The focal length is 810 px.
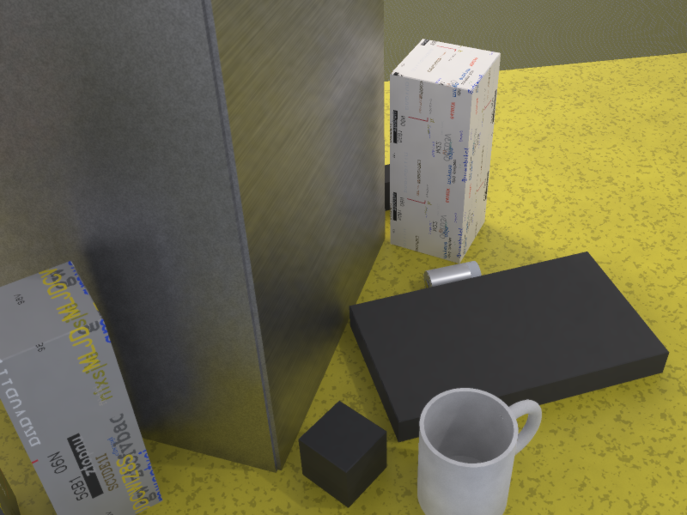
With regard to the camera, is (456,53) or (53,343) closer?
(53,343)

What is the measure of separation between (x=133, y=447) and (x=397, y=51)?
2.373 m

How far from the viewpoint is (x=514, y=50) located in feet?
8.999

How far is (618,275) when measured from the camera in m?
0.793

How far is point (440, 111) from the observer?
714 millimetres

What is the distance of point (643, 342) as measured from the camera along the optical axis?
68.9 cm

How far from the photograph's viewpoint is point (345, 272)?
2.360 ft

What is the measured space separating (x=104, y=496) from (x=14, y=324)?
0.531 feet

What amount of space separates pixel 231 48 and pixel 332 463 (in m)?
0.312

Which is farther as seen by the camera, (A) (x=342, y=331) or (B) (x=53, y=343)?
(A) (x=342, y=331)

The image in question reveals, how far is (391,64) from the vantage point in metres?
2.698

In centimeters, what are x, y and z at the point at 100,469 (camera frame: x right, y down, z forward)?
(-16.9, 14.8, 56.5)

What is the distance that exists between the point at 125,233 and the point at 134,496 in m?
0.212

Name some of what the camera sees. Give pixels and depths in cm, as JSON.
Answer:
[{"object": "box", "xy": [504, 338], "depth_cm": 69.9}, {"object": "mug", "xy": [470, 440], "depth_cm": 62.3}, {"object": "cube", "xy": [343, 453], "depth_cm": 59.2}]

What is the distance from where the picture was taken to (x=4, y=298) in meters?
0.510

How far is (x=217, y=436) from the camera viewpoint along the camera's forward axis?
629 mm

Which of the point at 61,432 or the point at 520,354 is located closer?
the point at 61,432

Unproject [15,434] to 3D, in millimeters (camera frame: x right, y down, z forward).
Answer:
(-273, 147, 675)
